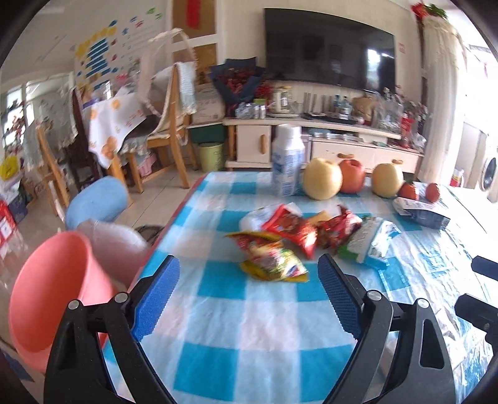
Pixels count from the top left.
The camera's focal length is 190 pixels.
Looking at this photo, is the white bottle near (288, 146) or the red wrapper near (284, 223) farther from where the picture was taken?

The farther one is the white bottle.

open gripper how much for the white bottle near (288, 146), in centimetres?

About 5.8 centimetres.

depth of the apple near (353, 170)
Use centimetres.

34.1 centimetres from the camera.

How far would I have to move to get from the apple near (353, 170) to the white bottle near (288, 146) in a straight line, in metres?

Estimated: 0.149 metres.

